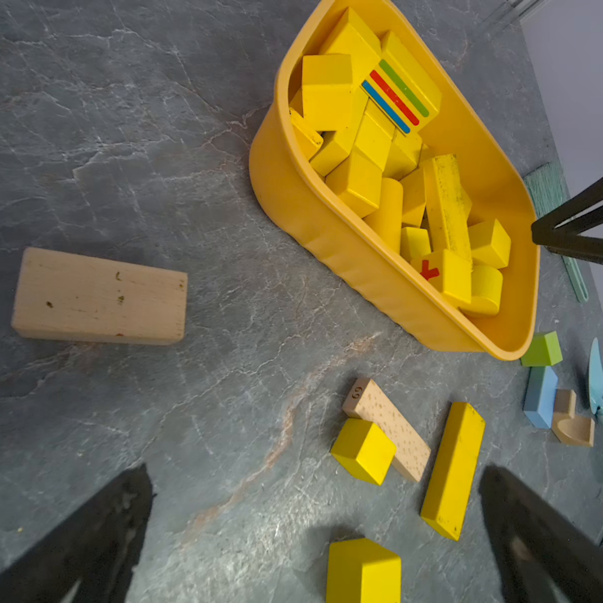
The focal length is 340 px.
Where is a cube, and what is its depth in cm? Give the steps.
Pixel: (365, 456)
Endpoints: (338, 437), (391, 463)
Span in the image = √((391 − 338)² + (463 − 437)²) = 59 px
Physical span ≈ 3.5 cm
Distance = focal length × physical span / span in the image = 340 × 3.5 / 59 = 20.2 cm
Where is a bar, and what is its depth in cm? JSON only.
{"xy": [453, 470], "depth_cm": 25.5}
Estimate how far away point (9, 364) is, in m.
0.140
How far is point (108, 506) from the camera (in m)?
0.079
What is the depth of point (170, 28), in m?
0.206
